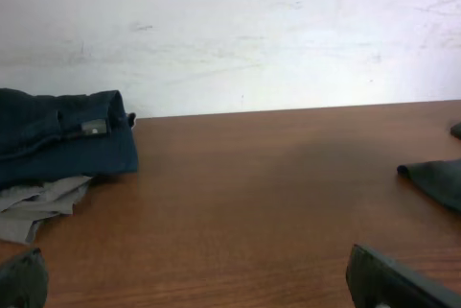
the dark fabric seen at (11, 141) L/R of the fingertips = left
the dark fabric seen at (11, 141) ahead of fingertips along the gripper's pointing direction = 26.2 cm
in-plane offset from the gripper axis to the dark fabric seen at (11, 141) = left by 22.1 cm, then down by 7.7 cm
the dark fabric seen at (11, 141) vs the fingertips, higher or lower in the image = higher
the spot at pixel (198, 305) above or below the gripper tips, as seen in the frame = below
